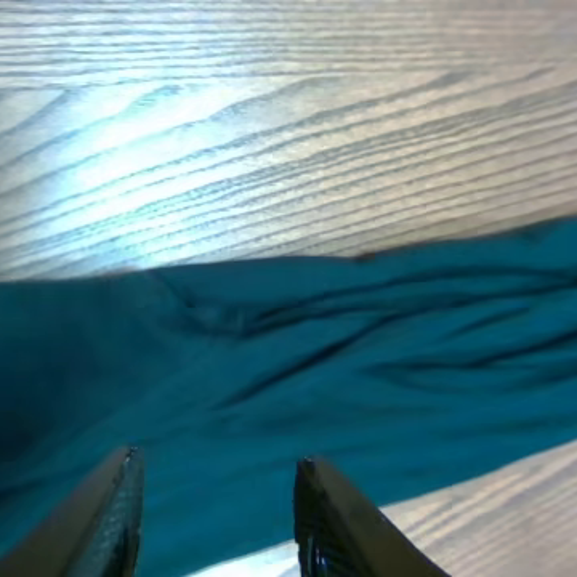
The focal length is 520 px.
**How much further along its pointing direction must the tool tip go to reach the level of the dark garment at (419, 361)?**
The dark garment at (419, 361) is 19.8 centimetres ahead.

**What lateral offset do the fingertips have to make up to be aligned with the dark garment at (419, 361)?**
12.1 centimetres to the right.

